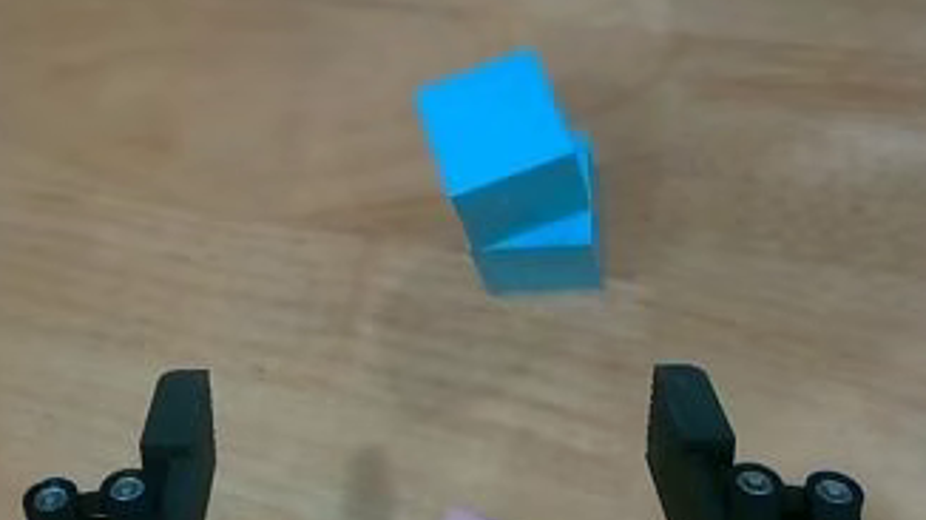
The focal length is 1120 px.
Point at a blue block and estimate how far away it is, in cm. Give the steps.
Pixel: (507, 154)
Edges: (474, 69), (534, 226)
Size in pixels = sqrt((534 - 474)**2 + (226 - 69)**2) = 168 px
Actual size ~ 3.9 cm
Depth = focal length * actual size / size in pixels = 1120 * 3.9 / 168 = 26.0 cm
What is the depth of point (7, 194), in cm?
35.8
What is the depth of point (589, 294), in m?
0.29
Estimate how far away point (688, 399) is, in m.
0.17
